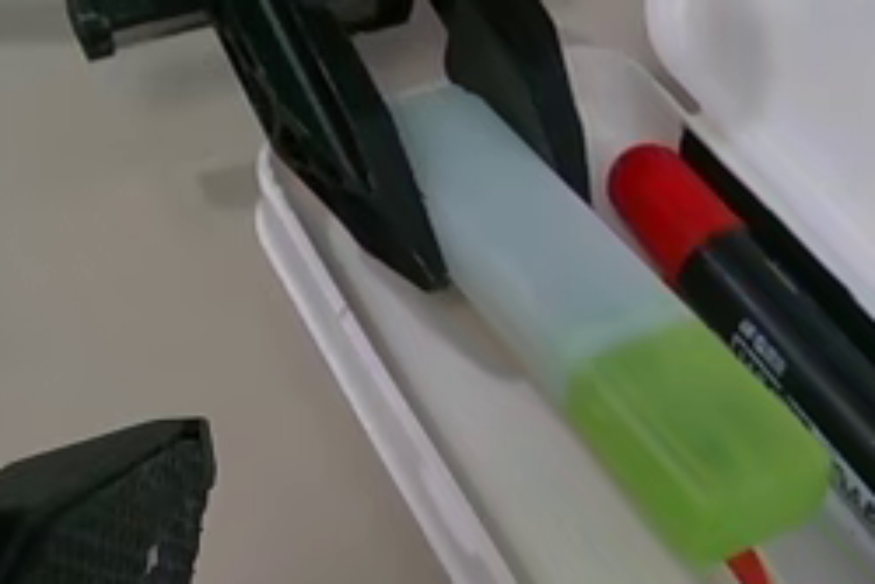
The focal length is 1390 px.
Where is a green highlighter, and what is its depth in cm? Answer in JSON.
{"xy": [712, 456], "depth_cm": 21.9}
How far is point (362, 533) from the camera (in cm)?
23.4
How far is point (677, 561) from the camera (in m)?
0.23
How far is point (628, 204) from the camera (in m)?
0.29
